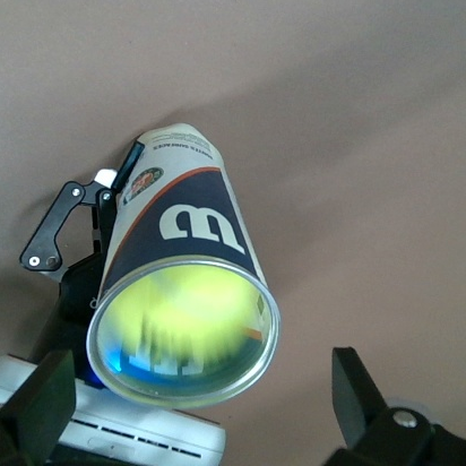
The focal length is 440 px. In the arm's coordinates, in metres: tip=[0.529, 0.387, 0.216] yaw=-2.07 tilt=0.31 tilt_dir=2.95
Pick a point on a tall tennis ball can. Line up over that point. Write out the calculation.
Tall tennis ball can: at (186, 223)
Spot straight below the gripper: (202, 328)
Gap right in the image ≈ -0.004 m
Gap up in the image ≈ 0.037 m
Image right, in the arm's axes = (cos(yaw), sin(yaw)) = (cos(-2.07), sin(-2.07)) = (-0.479, -0.878)
Image up, in the arm's axes = (-sin(yaw), cos(yaw)) = (0.878, -0.479)
Move = gap right · image right + gap up · image up = -0.004 · (-0.479, -0.878) + 0.037 · (0.878, -0.479) = (0.034, -0.014) m
New position = tip + move = (0.529, 0.387) + (0.034, -0.014) = (0.563, 0.373) m
Length of the move = √(0.034² + (-0.014)²) = 0.037 m
Already lined up (within 0.02 m)? 0.037 ≥ 0.02, so no
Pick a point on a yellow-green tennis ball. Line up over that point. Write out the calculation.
Yellow-green tennis ball: at (180, 325)
Spot straight below the gripper: (202, 328)
Gap right in the image ≈ -0.009 m
Gap up in the image ≈ 0.002 m
Image right, in the arm's axes = (cos(yaw), sin(yaw)) = (cos(-2.07), sin(-2.07)) = (-0.479, -0.878)
Image up, in the arm's axes = (-sin(yaw), cos(yaw)) = (0.878, -0.479)
Move = gap right · image right + gap up · image up = -0.009 · (-0.479, -0.878) + 0.002 · (0.878, -0.479) = (0.006, 0.007) m
New position = tip + move = (0.529, 0.387) + (0.006, 0.007) = (0.535, 0.394) m
Length of the move = √(0.006² + 0.007²) = 0.009 m
Already lined up (within 0.02 m)? 0.009 < 0.02, so yes
